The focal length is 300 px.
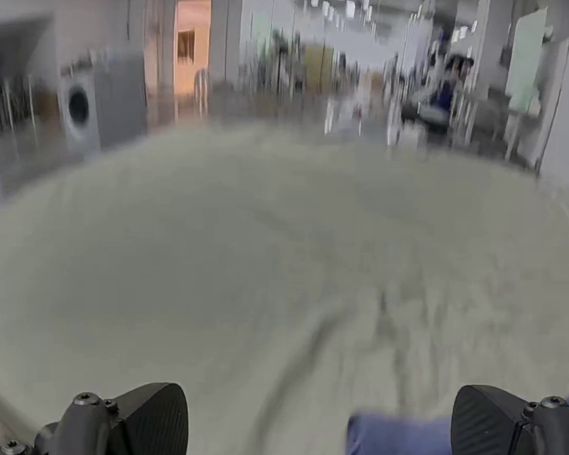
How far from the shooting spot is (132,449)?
6.2cm

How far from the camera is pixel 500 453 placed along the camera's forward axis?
0.053 meters

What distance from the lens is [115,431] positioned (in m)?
0.058

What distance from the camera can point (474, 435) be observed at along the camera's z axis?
72mm
